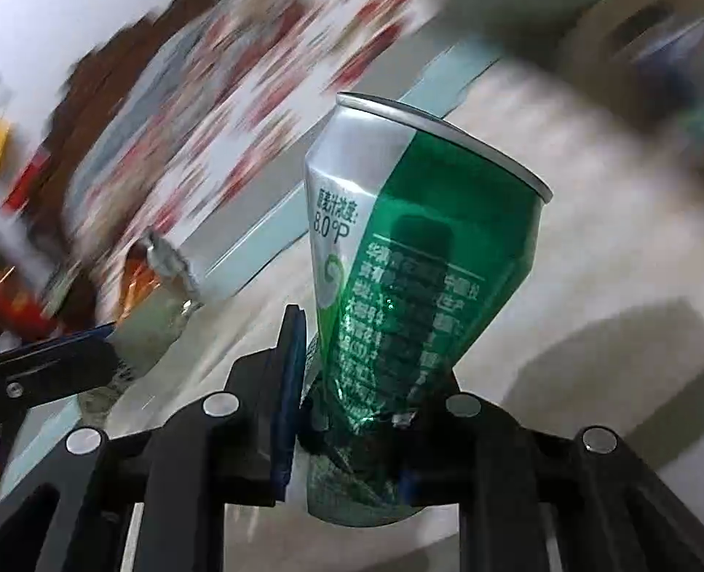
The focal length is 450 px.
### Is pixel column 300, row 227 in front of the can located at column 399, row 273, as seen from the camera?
No.

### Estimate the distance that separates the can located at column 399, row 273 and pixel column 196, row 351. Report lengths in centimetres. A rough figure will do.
34cm.

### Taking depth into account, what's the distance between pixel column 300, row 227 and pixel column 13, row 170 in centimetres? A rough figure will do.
236cm.

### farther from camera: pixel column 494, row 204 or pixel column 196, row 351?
Pixel column 196, row 351.

